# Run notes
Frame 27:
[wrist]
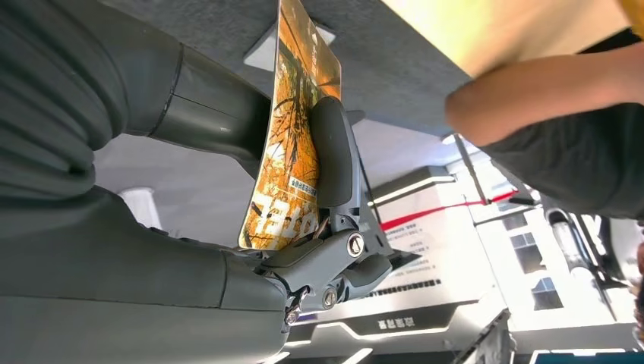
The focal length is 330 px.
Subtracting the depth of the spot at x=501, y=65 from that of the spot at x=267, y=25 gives eight hundred thirty-one millimetres.
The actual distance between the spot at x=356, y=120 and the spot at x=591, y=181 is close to two thousand fifty-three millimetres.
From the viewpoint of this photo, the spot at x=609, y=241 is one thousand four hundred fifty-two millimetres away.
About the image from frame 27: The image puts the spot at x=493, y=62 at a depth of three hundred ninety-nine millimetres.
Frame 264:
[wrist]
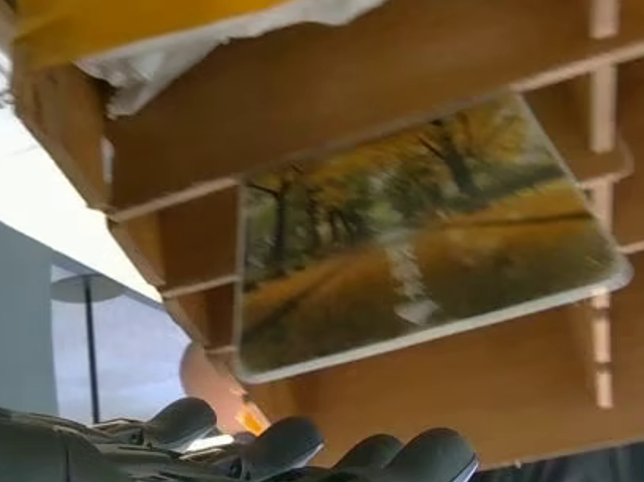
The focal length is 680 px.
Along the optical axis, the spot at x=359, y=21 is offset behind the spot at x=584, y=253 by forty millimetres.
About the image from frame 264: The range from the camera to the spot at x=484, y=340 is two hundred thirty-five millimetres.
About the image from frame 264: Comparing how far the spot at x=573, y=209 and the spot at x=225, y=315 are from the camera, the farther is the spot at x=225, y=315.
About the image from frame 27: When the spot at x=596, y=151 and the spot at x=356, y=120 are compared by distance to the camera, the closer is the spot at x=596, y=151.
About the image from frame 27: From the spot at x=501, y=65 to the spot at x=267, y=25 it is one thousand forty-three millimetres.
